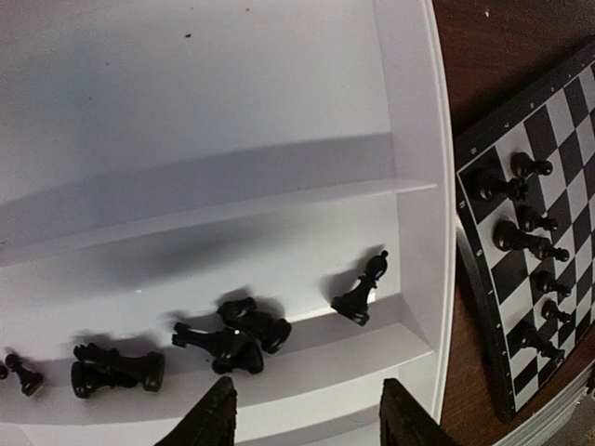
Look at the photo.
Need the farther of the point at (542,402) and the point at (76,261) from the camera.
the point at (542,402)

Judging from the image, how far is the point at (244,72) from the point at (542,402)?
17.8in

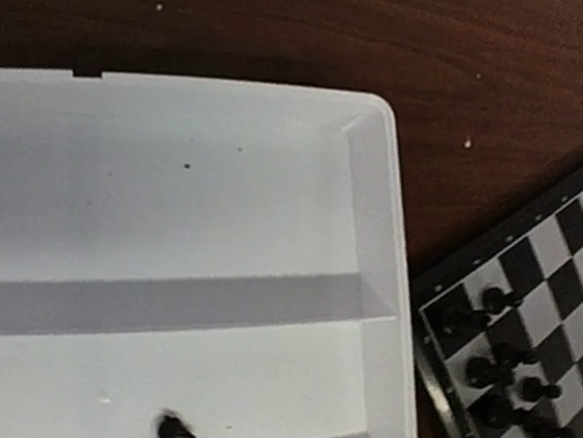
Need the farther of the point at (101,230) and the point at (566,338) from the camera.
the point at (566,338)

Judging from the image, how far is the point at (99,286) from the point at (101,230)?
1.0in

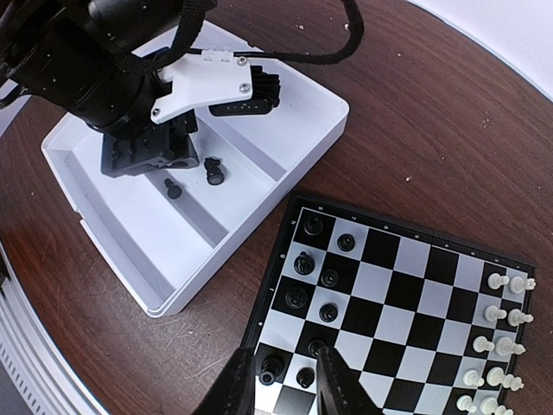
Need the farther of the point at (509,278) and the point at (36,246) from the camera.
the point at (36,246)

Judging from the image, how far is the point at (89,273) from the point at (430,391)?
14.9in

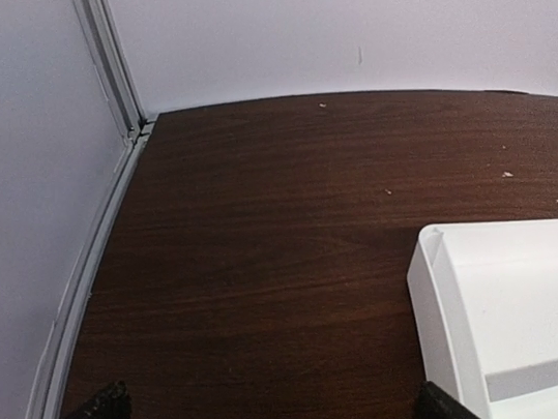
Need the farther of the point at (365,384) and the point at (397,31) from the camera.
the point at (397,31)

Judging from the image, how far is the point at (338,24) from the point at (397,31)?
3.0in

